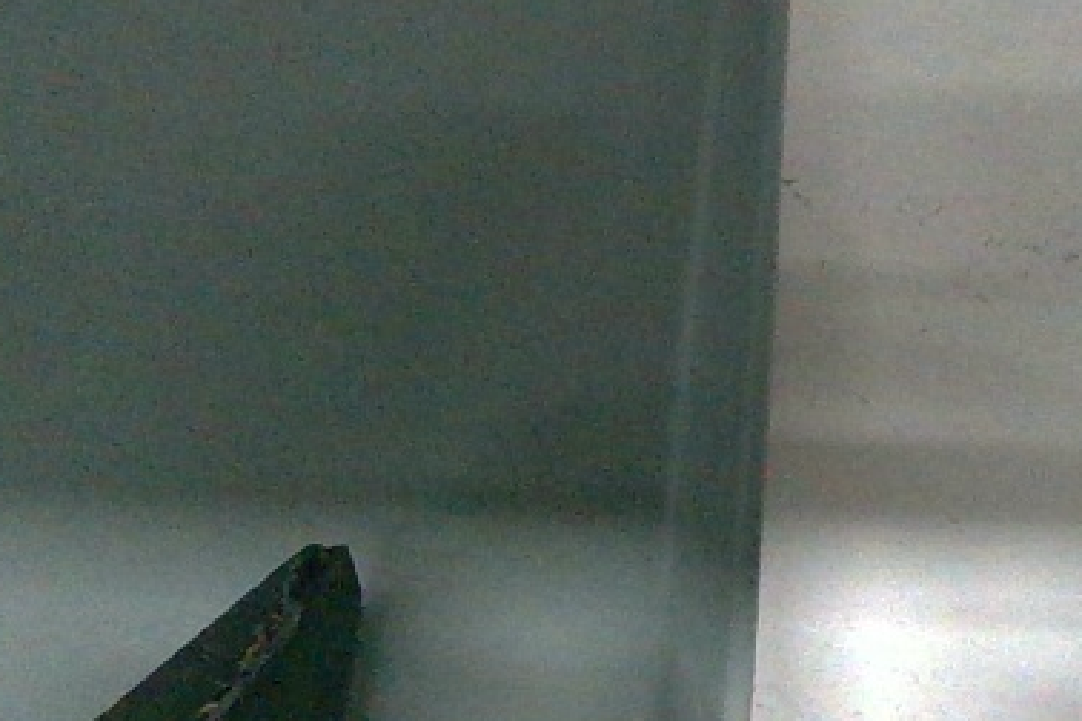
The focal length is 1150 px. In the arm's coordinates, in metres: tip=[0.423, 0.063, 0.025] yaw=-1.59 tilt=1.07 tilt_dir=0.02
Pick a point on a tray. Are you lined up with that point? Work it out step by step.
Tray: at (279, 67)
Where the gripper would land if lowered vertically: (812, 592)
Error right in the image ~ -0.063 m
Error up in the image ~ 0.066 m
Image right, in the arm's axes = (cos(yaw), sin(yaw)) = (cos(-1.59), sin(-1.59)) = (-0.019, -1.000)
Image up, in the arm's axes = (-sin(yaw), cos(yaw)) = (1.000, -0.019)
Move = error right * image right + error up * image up = -0.063 * (-0.019, -1.000) + 0.066 * (1.000, -0.019) = (0.067, 0.062) m
Target = tip + move = (0.423, 0.063) + (0.067, 0.062) = (0.490, 0.125) m
Length of the move = sqrt(0.067**2 + 0.062**2) = 0.091 m
Lined up (within 0.02 m)? 0.091 >= 0.02, so no
